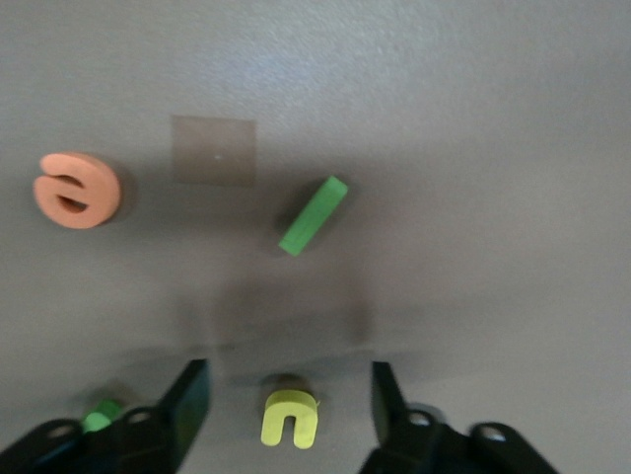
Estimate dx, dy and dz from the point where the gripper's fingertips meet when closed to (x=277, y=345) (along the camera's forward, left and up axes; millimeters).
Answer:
(-4, 6, 15)

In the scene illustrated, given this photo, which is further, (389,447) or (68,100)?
(68,100)

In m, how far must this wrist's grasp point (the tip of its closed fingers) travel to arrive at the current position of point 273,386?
0.010

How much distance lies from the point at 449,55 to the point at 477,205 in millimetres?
55

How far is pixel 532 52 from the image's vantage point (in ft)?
0.430

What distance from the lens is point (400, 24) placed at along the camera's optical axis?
0.416 feet

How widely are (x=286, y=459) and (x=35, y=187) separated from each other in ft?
0.506

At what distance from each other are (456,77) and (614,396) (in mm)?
163

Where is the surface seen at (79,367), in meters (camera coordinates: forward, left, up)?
(0.159, 0.100, -0.054)

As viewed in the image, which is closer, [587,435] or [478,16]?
[478,16]

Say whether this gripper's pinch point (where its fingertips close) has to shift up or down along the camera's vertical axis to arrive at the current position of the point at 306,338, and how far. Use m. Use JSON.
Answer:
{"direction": "up", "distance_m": 0.018}

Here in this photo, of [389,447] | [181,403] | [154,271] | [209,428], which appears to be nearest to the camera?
[389,447]

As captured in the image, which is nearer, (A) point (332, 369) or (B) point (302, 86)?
(B) point (302, 86)

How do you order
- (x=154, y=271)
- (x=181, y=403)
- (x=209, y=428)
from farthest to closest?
(x=209, y=428) → (x=154, y=271) → (x=181, y=403)

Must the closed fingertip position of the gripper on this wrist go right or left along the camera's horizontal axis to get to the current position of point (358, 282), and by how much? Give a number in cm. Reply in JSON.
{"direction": "right", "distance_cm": 2.7}

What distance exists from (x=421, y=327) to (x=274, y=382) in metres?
0.067

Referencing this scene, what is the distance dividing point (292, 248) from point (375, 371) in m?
0.056

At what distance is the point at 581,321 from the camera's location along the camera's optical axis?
16.3 cm

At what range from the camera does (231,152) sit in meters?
0.136

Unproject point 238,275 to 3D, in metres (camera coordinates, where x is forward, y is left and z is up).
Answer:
(0.150, 0.031, -0.014)

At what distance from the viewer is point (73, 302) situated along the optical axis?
150 millimetres

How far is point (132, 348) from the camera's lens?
15.7 cm

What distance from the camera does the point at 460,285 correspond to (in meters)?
0.156

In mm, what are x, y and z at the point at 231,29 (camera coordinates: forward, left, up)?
(125, 29, 69)

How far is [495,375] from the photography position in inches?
6.66

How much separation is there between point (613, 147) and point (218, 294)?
0.161m

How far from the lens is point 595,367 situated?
17.0 centimetres
